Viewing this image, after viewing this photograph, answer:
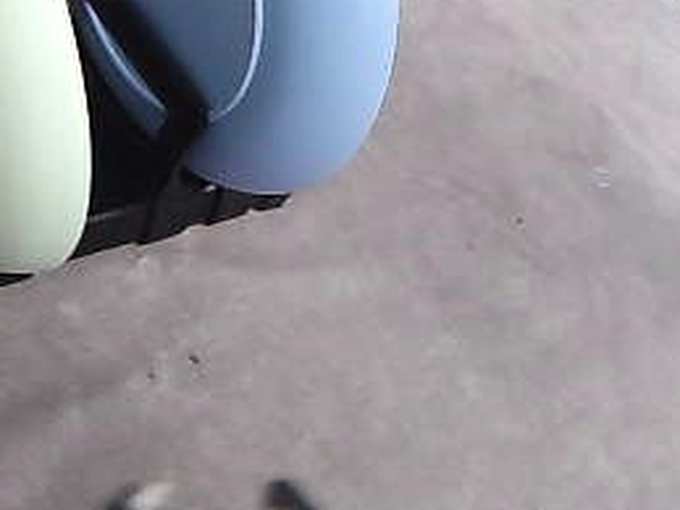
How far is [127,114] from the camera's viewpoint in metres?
0.508

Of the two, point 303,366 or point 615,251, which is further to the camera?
point 615,251

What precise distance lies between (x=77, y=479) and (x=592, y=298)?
34.0cm

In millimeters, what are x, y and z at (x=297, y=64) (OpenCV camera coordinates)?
(-14, -66, 410)

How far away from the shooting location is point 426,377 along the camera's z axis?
1.816ft

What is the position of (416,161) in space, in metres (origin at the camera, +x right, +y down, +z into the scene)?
(0.041, -0.051, 0.656)

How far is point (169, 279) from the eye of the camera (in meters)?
0.502

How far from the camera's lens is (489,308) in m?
0.611

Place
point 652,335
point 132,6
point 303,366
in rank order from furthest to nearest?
point 652,335 → point 303,366 → point 132,6

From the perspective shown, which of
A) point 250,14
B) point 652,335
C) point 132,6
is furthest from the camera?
point 652,335

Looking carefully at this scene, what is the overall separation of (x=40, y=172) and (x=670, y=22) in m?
0.726

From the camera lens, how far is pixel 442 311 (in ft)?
1.934

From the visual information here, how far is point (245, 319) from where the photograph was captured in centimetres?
51.2

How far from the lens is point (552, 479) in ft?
1.830

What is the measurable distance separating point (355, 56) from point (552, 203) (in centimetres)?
32.0

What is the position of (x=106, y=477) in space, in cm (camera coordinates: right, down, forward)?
(-8.4, 8.0, 42.4)

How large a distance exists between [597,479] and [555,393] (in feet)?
0.151

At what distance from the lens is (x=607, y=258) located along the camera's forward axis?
698 mm

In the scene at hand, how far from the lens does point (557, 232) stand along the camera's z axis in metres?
0.685

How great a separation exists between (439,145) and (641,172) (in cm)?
16.9

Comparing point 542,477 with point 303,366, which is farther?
point 542,477

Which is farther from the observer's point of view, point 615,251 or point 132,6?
point 615,251

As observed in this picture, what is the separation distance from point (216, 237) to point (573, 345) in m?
0.205
